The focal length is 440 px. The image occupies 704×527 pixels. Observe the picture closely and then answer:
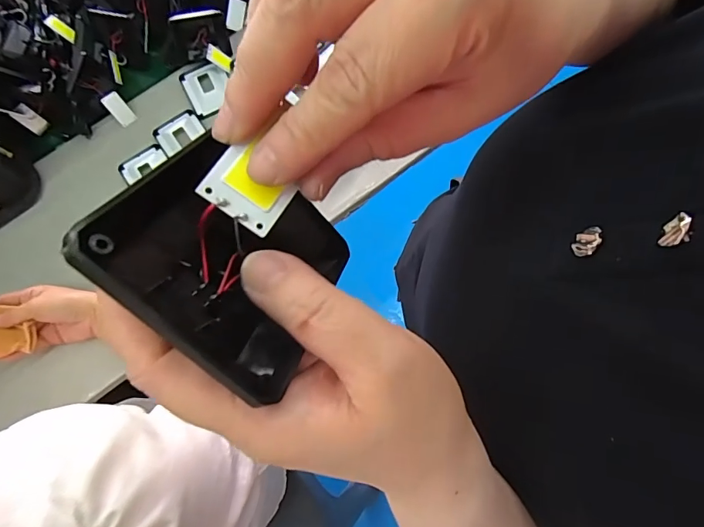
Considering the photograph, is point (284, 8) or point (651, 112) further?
point (651, 112)

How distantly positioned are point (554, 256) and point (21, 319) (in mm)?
634

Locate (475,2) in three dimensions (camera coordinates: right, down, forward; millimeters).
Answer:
(30, -62, 104)

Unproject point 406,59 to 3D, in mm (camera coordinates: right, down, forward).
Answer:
(14, -50, 109)

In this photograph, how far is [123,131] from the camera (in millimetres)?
686

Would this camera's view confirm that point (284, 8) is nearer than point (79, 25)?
Yes

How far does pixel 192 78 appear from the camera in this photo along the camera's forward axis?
68.7 centimetres

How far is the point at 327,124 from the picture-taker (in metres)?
0.120

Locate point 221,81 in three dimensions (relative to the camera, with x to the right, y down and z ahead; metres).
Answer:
(-0.194, -0.275, 0.685)

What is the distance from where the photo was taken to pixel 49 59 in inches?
26.71

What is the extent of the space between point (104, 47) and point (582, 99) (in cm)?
73.6

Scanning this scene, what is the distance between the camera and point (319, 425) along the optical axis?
0.126m

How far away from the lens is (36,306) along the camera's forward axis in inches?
22.21

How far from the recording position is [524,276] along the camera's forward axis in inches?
8.14

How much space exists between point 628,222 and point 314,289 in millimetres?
136

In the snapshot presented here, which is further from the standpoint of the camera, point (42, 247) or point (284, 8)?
point (42, 247)

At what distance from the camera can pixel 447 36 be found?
4.19 inches

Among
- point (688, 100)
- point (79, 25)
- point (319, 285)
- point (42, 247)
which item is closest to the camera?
point (319, 285)

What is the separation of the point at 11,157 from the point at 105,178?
5.02 inches

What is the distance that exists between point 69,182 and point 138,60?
0.223m

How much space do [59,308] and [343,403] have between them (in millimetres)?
566

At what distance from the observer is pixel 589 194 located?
0.190 meters

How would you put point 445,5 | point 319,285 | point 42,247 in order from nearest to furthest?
1. point 445,5
2. point 319,285
3. point 42,247
